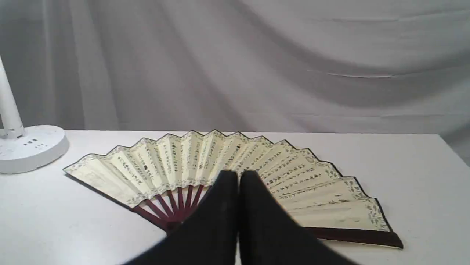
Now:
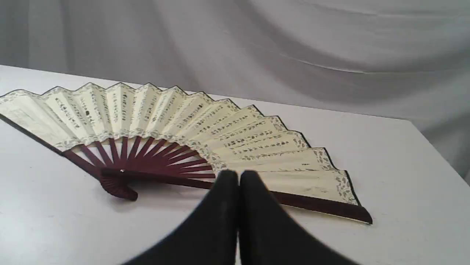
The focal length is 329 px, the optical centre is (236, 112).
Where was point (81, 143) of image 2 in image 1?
[146, 198]
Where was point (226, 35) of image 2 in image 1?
[253, 61]
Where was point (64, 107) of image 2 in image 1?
[126, 165]
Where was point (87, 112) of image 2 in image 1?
[145, 167]
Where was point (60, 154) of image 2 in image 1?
[131, 210]
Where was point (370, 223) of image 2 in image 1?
[401, 247]
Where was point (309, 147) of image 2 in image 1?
[340, 176]
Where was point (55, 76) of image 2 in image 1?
[114, 134]
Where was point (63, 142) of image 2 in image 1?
[131, 199]
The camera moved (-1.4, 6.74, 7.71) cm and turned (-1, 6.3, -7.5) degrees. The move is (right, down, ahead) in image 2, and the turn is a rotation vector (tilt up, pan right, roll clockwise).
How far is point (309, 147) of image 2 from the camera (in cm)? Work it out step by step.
In image 1: (340, 176)
Lens distortion: small
Without the rotation = (340, 176) rotated by (1, -6.3, 7.5) degrees = (293, 179)
Disparity in y = 179 - 147 = 32 px
Pixels from centre = 179 - 112 = 67 px
Depth = (focal length * move down - pixels from centre * move ahead) / disparity = (329 * 6.74 - 67 * 7.71) / 32 = (2217.46 - 516.57) / 32 = 1700.89 / 32 = 53.2 cm
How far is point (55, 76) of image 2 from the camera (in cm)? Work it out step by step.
In image 1: (114, 134)
Lens distortion: small
Without the rotation = (114, 134) rotated by (1, -6.3, 7.5) degrees = (70, 110)
Disparity in y = 110 - 76 = 34 px
Pixels from centre = 110 - 112 = -2 px
Depth = (focal length * move down - pixels from centre * move ahead) / disparity = (329 * 6.74 - (-2) * 7.71) / 34 = (2217.46 - (-15.42)) / 34 = 2232.88 / 34 = 65.7 cm
